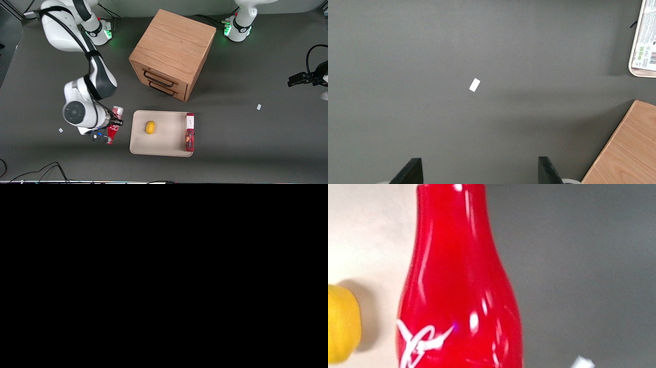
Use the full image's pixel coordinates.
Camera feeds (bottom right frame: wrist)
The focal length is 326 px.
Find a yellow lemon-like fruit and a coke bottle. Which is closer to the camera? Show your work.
Yellow lemon-like fruit: pixel (329, 324), depth ≈ 29.9 cm
Coke bottle: pixel (455, 327), depth ≈ 10.8 cm
Comparison: 10.8 < 29.9
Closer to the camera: coke bottle
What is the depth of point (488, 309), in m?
0.112
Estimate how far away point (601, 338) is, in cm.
34.8
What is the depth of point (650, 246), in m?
0.327
